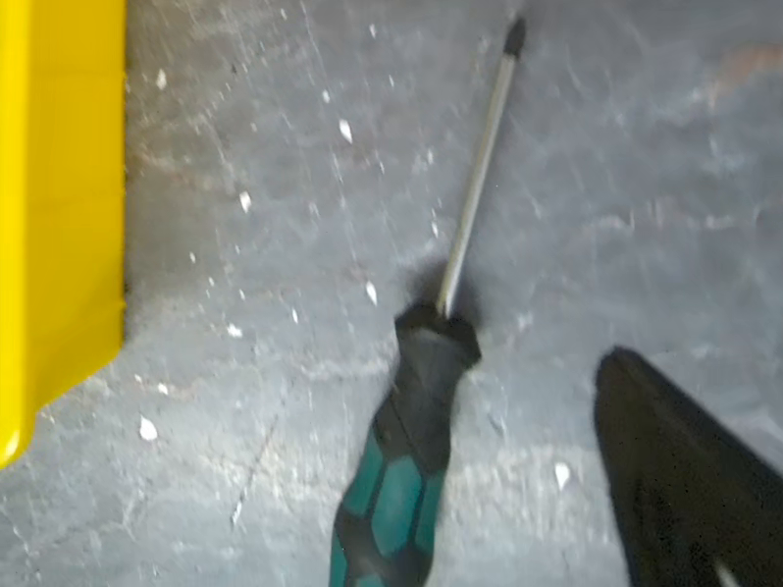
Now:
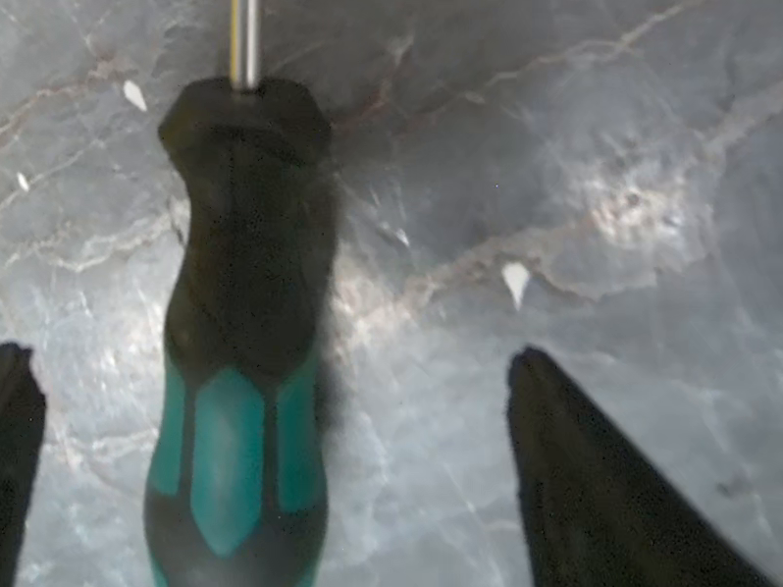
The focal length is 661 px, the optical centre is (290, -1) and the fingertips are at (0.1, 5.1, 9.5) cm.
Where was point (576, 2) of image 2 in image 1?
[624, 333]
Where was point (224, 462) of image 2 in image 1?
[394, 507]
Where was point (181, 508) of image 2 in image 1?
[364, 524]
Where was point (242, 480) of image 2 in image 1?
[401, 520]
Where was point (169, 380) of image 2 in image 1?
[370, 455]
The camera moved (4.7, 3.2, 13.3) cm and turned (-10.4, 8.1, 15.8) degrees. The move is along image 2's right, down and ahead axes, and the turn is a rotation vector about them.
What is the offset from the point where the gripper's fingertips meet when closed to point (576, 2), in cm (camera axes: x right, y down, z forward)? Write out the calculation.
Same point in image 1: (624, 333)
Lens distortion: small, but non-square pixels can throw off triangulation
Estimated depth ≈ 11.5 cm
Right of the camera = (x - centre x) · depth / focal length = (576 - 290) · 11.5 / 661 = 5.0 cm
Down from the camera = (y - centre y) · depth / focal length = (2 - (-1)) · 11.5 / 661 = 0.1 cm
Offset = (right, down, depth) - fingertips = (5.0, 0.1, 11.5) - (0.1, 5.1, 9.5) = (4.9, -5.0, 2.0) cm
Is that point where the fingertips would close? no
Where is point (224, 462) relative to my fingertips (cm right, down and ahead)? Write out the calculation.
Same point in image 1: (394, 507)
Lens distortion: small
Without the rotation = (394, 507) rotated by (10.4, -8.1, -15.8) degrees = (397, 302)
Shift in x = 397 - 224 = 173 px
Pixels from centre = 397 - 290 = 107 px
Depth = (focal length · move right - pixels from centre · move ahead) / shift = (661 · 4.7 - 107 · 13.3) / 173 = (3106.7 - 1423.1) / 173 = 1683.6 / 173 = 9.7 cm
Right of the camera ≈ -1.0 cm
Down from the camera ≈ 6.4 cm
Offset = (right, down, depth) - fingertips = (-1.0, 6.4, 9.7) - (0.1, 5.1, 9.5) = (-1.1, 1.3, 0.2) cm
Is that point where the fingertips would close? maybe
